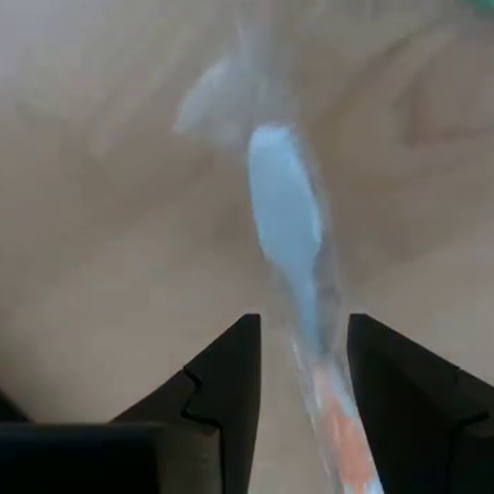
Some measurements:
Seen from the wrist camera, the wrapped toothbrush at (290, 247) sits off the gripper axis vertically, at 0.7 in up.
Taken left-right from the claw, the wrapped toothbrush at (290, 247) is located 0.1 in left.
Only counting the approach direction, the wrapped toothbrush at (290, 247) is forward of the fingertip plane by 0.4 in.
